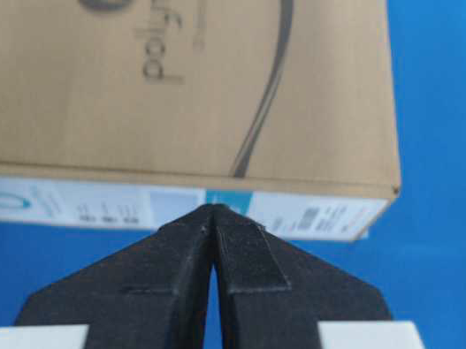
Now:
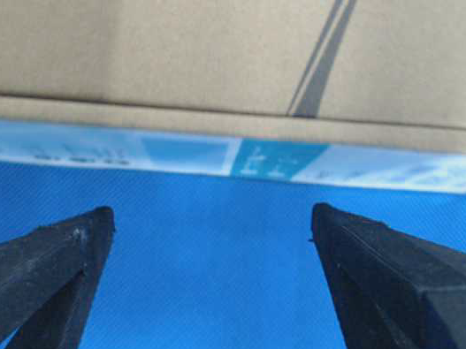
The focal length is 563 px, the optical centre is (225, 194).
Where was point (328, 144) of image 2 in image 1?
[253, 192]
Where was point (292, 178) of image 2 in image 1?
hidden
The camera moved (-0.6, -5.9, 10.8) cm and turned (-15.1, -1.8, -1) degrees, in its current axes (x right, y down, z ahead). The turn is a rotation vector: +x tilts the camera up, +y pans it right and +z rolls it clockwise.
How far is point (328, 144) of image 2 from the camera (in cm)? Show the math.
Same point in image 1: (253, 192)
Lens distortion: small
Corrected for the turn = (253, 192) rotated by (15.1, 1.8, 1) degrees = (274, 40)
Parallax in y = 40 - 144 = -104 px
Pixels from centre = 40 - 194 = -154 px
Depth = (focal length * move down - pixels from centre * move ahead) / parallax = (563 * (-5.9) - (-154) * 10.8) / (-104) = (-3321.7 - (-1663.2)) / (-104) = -1658.5 / (-104) = 15.9 cm
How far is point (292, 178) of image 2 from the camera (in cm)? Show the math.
Same point in image 1: hidden, so can't triangulate
Estimated depth ≈ 22.6 cm
